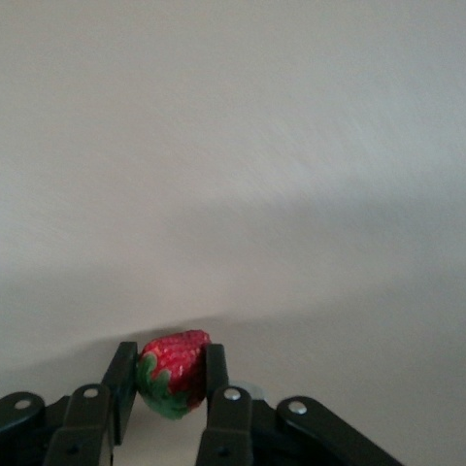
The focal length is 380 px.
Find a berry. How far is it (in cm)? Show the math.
Location: (173, 373)
Edges: (168, 417), (174, 334)
Size in pixels = √((174 − 168)² + (417 − 334)²) = 83 px
Actual size ≈ 3.2 cm
Depth = focal length × actual size ÷ size in pixels = 380 × 3.2 ÷ 83 = 14.7 cm
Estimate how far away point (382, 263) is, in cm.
19.8
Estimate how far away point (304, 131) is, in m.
0.19
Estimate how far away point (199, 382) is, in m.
0.15
